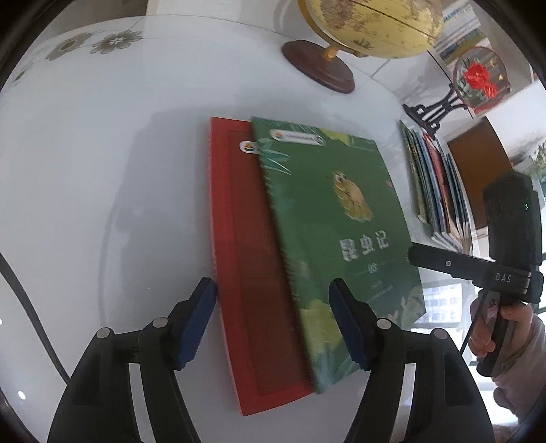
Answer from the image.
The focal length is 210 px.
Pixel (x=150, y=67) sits 14.3 cm from the camera.
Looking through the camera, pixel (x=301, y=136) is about 17.4 cm away.
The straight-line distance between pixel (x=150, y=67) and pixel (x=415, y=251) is 31.3 cm.
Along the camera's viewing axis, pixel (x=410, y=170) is 27.9 cm out.
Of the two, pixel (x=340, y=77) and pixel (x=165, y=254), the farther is pixel (x=340, y=77).
